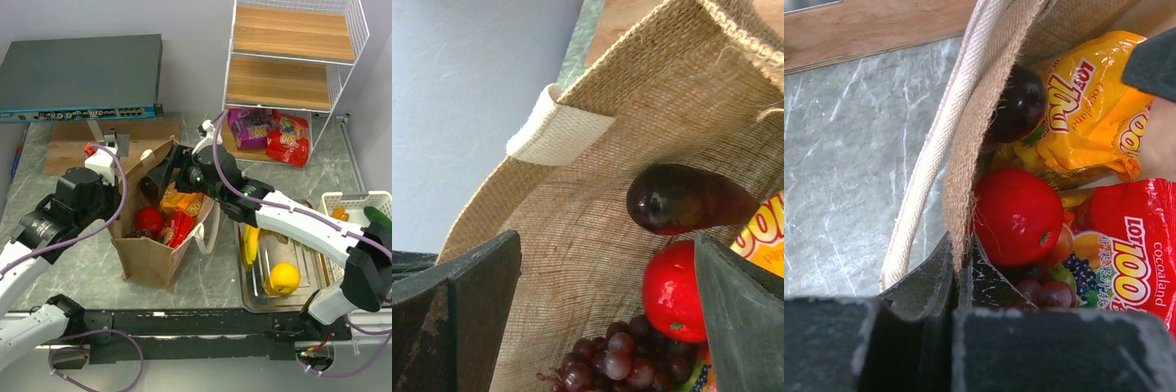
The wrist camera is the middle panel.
Counting only the direction the gripper points, the dark purple eggplant @ (x=684, y=200) is ahead of the jaw tips by 6 cm.
The left-right offset of the dark purple eggplant @ (x=684, y=200) with respect to the end effector is 5 cm to the right.
